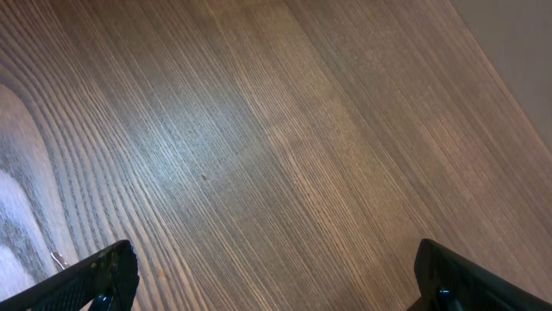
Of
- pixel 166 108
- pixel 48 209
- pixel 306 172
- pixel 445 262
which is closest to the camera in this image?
pixel 445 262

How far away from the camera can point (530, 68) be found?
1.342 feet

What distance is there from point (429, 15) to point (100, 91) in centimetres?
44.1

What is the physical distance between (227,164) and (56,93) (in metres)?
0.156

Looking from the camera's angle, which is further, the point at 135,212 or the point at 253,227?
the point at 253,227

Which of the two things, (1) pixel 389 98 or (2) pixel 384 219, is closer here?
(2) pixel 384 219

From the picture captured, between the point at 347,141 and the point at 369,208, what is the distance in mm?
76

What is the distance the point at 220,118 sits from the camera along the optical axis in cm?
27.2

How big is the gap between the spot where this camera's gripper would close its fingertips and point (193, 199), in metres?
0.167

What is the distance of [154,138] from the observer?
25.0 centimetres

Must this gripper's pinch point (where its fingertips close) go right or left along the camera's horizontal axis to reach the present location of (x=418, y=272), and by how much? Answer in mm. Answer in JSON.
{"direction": "right", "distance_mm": 49}

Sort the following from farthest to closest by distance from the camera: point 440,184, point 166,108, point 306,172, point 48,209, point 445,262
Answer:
point 440,184 > point 306,172 > point 166,108 > point 48,209 > point 445,262

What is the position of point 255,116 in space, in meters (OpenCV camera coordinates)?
(-0.021, -0.041, 0.284)

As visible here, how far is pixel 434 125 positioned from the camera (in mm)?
354

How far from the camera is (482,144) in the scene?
1.217 ft

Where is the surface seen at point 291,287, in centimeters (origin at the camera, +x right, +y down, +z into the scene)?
(1.3, 11.7, 25.1)

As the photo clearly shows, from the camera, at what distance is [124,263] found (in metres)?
0.089

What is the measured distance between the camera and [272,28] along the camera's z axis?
1.045ft

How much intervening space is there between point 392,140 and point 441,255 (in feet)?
0.869

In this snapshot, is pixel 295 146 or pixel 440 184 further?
pixel 440 184

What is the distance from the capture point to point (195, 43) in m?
0.286

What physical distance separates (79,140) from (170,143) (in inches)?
2.82

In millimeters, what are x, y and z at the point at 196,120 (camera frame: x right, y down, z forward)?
(-76, -34, 265)

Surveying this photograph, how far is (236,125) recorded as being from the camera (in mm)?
276

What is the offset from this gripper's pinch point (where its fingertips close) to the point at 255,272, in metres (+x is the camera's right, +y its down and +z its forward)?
(-0.017, 0.068, 0.150)

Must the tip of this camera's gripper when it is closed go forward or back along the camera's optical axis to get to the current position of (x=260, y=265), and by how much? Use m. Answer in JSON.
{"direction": "forward", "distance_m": 0.153}

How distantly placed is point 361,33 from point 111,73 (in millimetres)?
292
